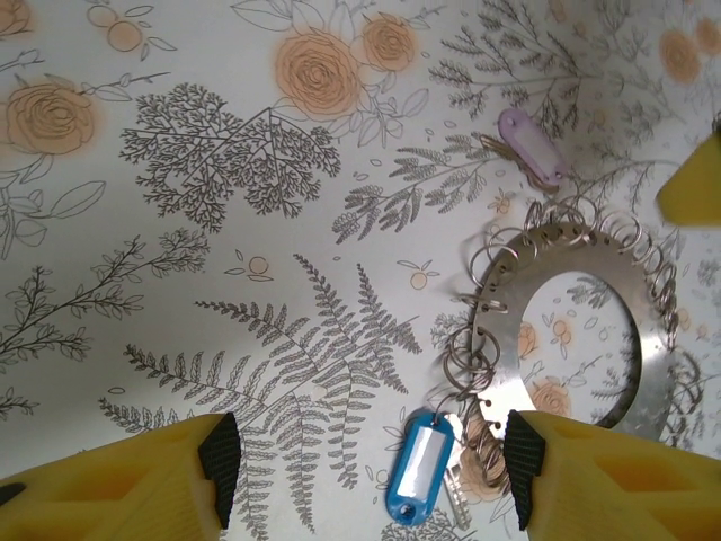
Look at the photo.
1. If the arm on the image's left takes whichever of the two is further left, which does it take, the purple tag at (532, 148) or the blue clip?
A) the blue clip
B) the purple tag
A
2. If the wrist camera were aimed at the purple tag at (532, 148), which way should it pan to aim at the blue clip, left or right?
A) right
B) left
B
